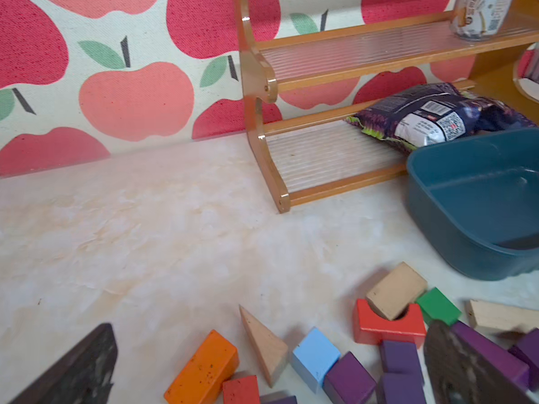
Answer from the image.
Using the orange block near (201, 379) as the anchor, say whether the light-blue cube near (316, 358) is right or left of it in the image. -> Right
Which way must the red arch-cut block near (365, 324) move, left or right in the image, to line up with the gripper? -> Left
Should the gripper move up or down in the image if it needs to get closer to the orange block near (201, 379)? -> Down
